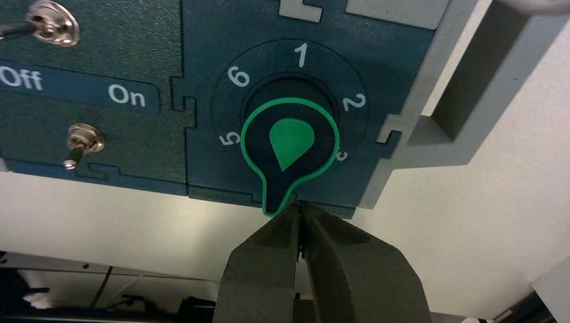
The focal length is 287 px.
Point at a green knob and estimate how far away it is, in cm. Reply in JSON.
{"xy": [290, 144], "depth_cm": 11.8}
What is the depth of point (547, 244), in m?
0.317
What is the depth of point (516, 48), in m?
0.113
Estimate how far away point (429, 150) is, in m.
0.143
